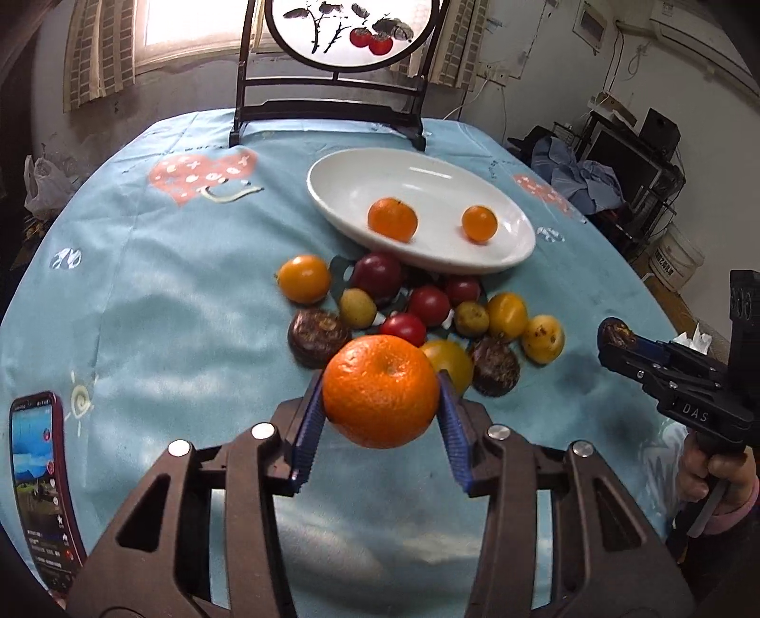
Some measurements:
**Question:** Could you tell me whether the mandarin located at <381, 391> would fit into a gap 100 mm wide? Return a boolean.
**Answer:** True

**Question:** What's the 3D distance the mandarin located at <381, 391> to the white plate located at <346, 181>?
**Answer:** Roughly 294 mm.

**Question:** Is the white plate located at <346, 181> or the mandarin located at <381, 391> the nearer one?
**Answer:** The mandarin.

